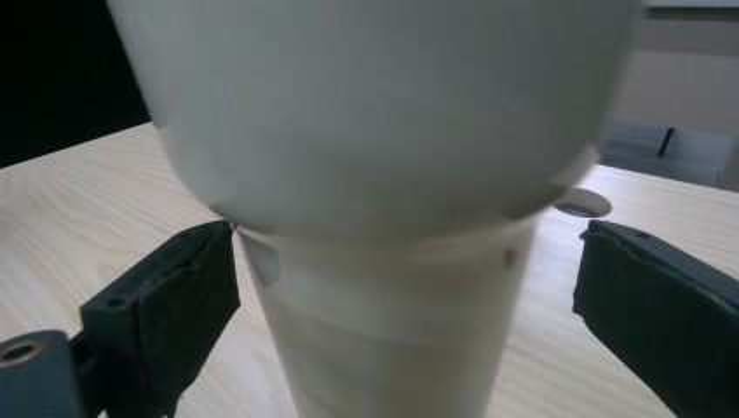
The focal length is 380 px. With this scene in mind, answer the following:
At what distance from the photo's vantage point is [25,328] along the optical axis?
0.228 m

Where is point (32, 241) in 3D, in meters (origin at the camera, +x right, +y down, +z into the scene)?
(-0.272, 0.025, 0.304)

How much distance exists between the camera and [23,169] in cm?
41.9

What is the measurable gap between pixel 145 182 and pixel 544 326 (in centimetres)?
38.1

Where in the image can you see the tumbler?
(393, 157)

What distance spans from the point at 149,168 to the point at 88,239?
0.131 m

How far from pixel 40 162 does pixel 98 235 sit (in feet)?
0.715

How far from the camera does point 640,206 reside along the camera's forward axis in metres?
0.316

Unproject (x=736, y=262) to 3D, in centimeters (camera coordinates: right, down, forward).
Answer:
(24.9, 3.5, 25.5)

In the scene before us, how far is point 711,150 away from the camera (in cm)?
184.6

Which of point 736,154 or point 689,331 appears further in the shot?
point 736,154

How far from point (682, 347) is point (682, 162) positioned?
221.9 centimetres

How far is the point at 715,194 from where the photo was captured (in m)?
0.329

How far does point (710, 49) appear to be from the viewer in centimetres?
110.6

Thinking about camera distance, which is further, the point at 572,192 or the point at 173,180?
the point at 173,180

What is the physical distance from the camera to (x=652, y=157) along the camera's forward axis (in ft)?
5.963

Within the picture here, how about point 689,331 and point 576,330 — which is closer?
point 689,331

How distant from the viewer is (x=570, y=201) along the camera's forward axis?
1.064 feet
